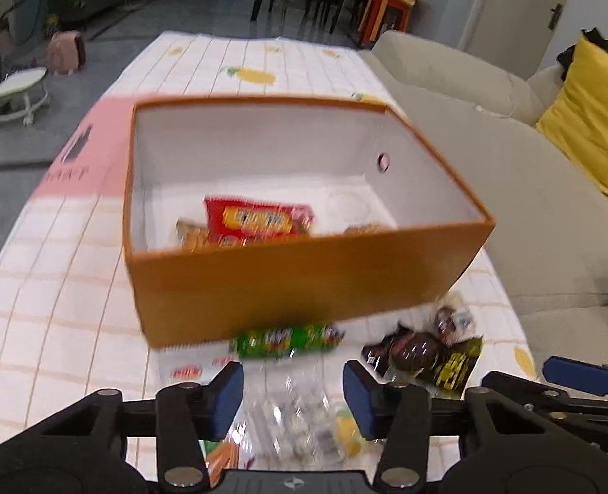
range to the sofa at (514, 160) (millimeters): 697
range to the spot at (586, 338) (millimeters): 391
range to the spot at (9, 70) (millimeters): 1483
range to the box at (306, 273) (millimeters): 251
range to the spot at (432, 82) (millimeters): 935
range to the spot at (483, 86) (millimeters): 976
